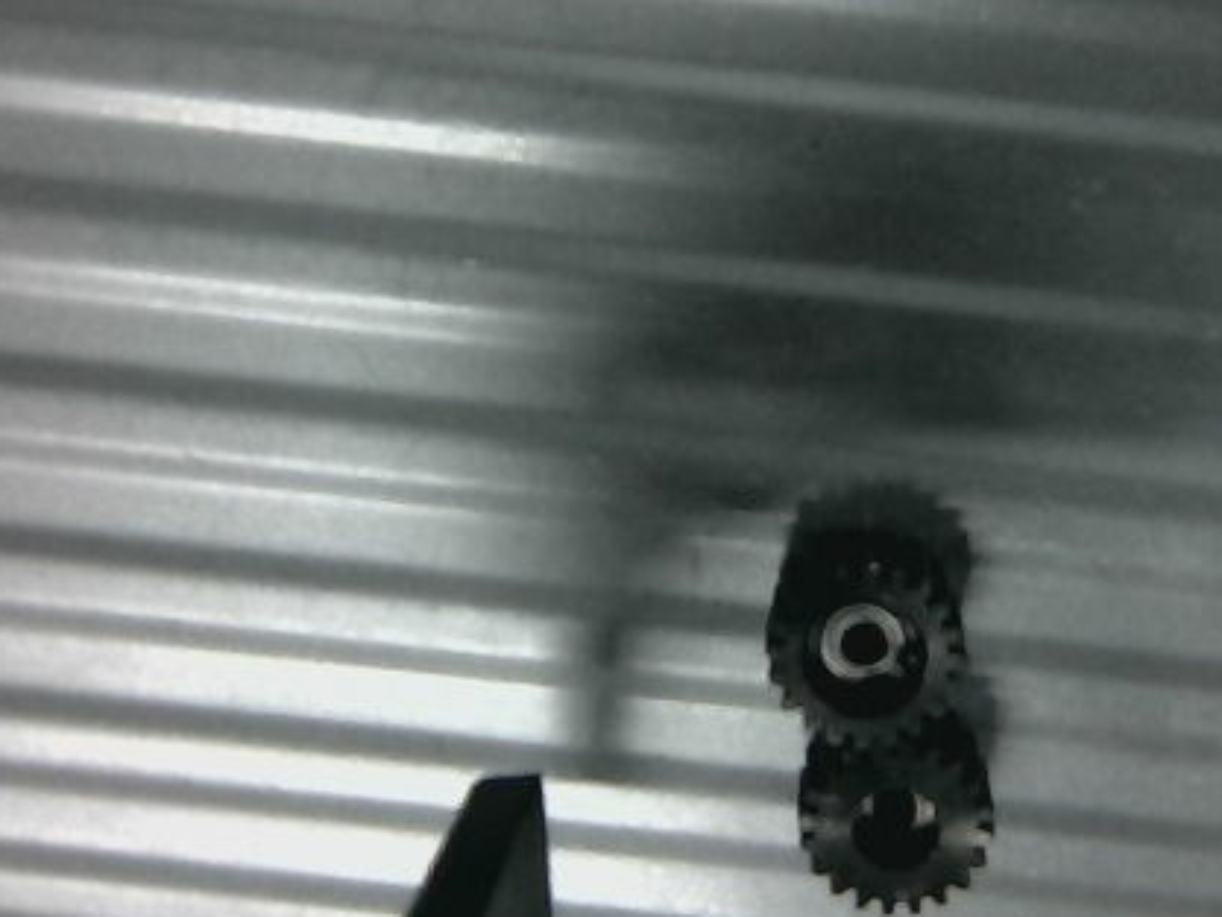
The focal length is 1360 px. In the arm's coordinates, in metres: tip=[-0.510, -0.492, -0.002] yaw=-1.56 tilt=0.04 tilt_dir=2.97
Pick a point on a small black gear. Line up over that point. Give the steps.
Small black gear: at (898, 821)
Where the gripper would land: (909, 815)
Gap right in the picture ≈ -0.002 m
Gap up in the picture ≈ 0.004 m
Picture right, in the arm's axes = (cos(yaw), sin(yaw)) = (cos(-1.56), sin(-1.56)) = (0.011, -1.000)
Picture up, in the arm's axes = (-sin(yaw), cos(yaw)) = (1.000, 0.011)
Move = gap right × picture right + gap up × picture up = -0.002 × (0.011, -1.000) + 0.004 × (1.000, 0.011) = (0.004, 0.002) m
Goal = tip + move = (-0.510, -0.492) + (0.004, 0.002) = (-0.506, -0.490) m
Length of the move = √(0.004² + 0.002²) = 0.004 m
Lined up to begin with (within 0.02 m)? 0.004 < 0.02, so yes
